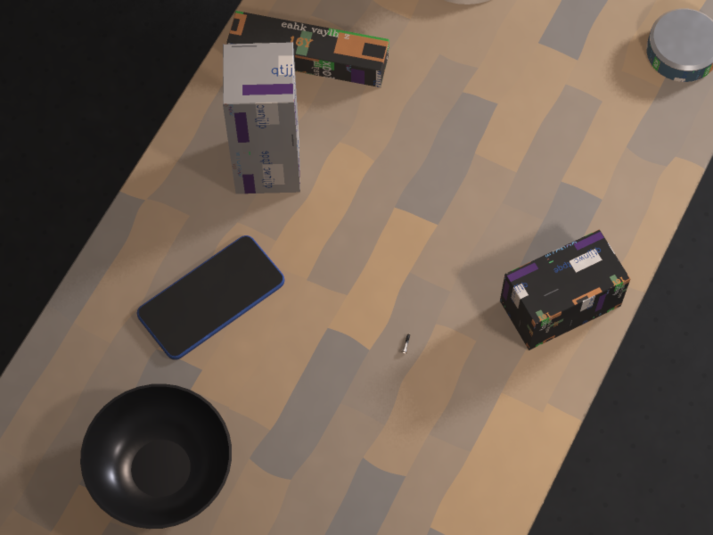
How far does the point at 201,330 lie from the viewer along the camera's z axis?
1878 mm

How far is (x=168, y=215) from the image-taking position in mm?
1945

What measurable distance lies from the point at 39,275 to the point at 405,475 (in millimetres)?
965

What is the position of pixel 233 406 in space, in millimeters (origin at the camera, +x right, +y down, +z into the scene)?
(-133, 150, 1850)

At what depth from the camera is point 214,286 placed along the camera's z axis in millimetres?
1899

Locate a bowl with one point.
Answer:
(156, 456)

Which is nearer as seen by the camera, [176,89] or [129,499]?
[129,499]

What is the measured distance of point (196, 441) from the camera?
182.5cm

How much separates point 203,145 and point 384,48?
0.783 ft

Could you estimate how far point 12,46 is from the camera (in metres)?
2.762

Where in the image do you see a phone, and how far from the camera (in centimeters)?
(210, 297), 189.4 centimeters

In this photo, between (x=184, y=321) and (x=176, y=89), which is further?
(x=176, y=89)

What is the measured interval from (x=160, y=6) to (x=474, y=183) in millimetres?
1004

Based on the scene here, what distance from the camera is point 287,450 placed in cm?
182.9

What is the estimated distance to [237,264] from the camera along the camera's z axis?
191.0 cm

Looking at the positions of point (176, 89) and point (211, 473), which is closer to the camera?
point (211, 473)

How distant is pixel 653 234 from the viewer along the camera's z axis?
76.15 inches

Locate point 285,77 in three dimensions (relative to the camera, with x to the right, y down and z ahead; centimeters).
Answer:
(-7.4, -19.8, 178.0)

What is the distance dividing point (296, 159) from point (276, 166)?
27mm
